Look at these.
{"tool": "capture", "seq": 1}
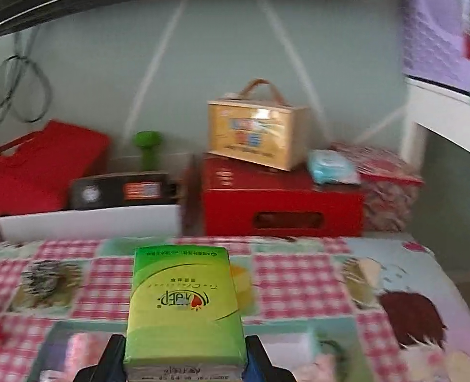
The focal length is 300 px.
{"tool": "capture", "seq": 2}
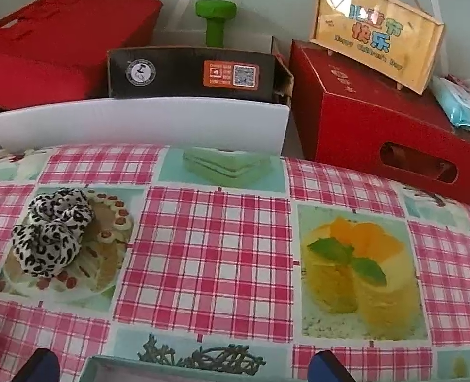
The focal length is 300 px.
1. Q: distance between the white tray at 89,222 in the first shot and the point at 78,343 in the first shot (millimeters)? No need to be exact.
323
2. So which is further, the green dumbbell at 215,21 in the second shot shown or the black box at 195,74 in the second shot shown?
green dumbbell
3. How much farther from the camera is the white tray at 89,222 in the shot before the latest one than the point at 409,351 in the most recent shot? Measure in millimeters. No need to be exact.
328
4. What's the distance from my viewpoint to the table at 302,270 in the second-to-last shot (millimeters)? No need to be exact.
411
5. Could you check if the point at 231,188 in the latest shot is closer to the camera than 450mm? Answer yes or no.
yes
